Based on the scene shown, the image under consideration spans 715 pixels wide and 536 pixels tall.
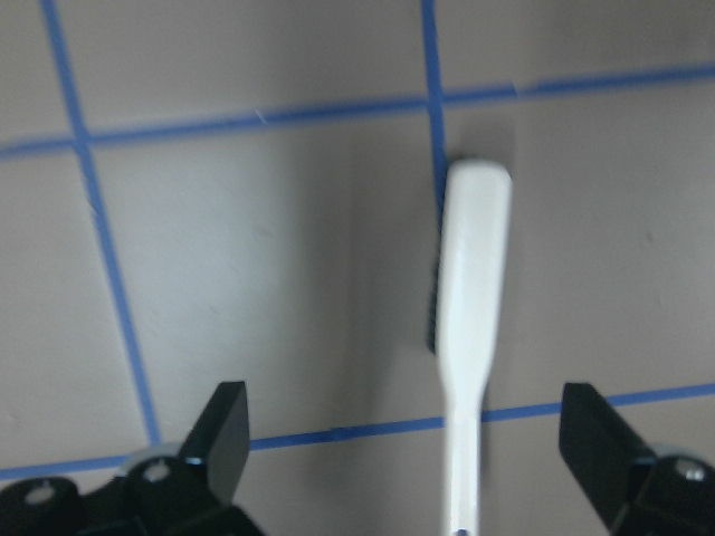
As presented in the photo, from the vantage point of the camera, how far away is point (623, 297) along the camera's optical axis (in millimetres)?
394

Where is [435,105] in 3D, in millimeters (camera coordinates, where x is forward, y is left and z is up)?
(352, -46, 108)

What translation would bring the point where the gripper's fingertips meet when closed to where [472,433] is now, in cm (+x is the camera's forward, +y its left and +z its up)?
(18.5, -5.8, -7.2)

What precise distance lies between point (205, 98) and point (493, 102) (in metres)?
0.19

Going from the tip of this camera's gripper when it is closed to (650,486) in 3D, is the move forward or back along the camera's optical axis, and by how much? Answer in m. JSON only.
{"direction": "back", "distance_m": 0.063}

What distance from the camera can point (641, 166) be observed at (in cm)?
37.0

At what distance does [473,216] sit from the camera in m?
0.32

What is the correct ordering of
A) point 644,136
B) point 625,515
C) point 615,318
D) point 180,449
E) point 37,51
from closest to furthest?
1. point 625,515
2. point 180,449
3. point 37,51
4. point 644,136
5. point 615,318

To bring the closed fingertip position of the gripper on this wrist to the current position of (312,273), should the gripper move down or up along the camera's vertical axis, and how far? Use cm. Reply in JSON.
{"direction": "up", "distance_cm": 3.4}

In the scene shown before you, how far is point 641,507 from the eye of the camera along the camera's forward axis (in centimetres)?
8.6

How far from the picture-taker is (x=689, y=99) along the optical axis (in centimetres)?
35.9

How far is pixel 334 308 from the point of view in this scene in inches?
15.18

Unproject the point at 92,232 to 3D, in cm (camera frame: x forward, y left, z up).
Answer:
(36.3, 19.1, 2.3)

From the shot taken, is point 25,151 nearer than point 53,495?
No

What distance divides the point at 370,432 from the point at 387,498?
63 mm

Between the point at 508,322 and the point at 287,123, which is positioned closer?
the point at 287,123

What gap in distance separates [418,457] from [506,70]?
11.72 inches

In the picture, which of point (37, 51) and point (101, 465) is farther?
point (101, 465)

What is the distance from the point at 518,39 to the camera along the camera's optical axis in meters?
0.34

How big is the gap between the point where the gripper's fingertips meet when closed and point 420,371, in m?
0.25

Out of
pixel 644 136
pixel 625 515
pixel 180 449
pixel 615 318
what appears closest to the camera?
pixel 625 515

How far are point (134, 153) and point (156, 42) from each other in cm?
7.3

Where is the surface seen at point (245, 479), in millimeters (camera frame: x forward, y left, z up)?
(418, 97, -171)

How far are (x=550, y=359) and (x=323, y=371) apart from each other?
0.17 meters

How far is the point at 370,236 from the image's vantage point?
373mm

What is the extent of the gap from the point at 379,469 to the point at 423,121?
10.73 inches

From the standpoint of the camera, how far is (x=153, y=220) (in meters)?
0.36
